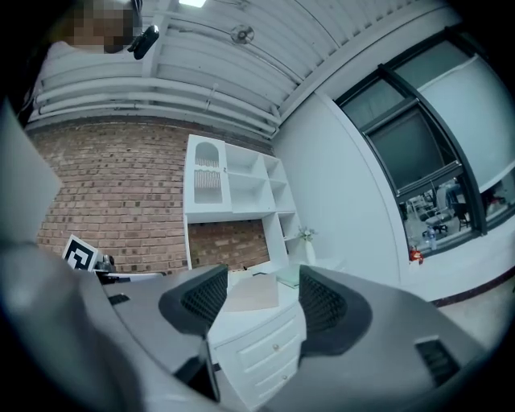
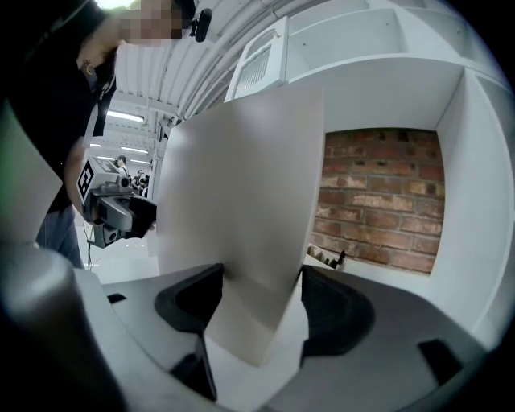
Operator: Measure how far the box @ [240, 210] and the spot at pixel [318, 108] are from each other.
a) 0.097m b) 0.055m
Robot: a
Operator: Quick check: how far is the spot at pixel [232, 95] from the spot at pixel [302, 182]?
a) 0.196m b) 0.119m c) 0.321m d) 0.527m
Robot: d
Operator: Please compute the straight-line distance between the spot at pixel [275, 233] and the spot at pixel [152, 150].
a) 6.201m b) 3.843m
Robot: b
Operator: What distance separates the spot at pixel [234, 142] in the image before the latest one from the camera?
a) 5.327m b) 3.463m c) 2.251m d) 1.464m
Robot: d
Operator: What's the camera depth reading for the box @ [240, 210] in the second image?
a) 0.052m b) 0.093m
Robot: b
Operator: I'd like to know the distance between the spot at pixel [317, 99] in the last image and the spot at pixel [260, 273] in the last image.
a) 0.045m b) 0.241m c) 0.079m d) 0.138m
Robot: d
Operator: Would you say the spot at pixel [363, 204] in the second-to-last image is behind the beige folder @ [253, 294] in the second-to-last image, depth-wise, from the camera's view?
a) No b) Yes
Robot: b
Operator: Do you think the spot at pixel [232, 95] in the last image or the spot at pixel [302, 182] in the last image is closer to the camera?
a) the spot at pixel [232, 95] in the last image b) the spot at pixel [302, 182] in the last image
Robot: b
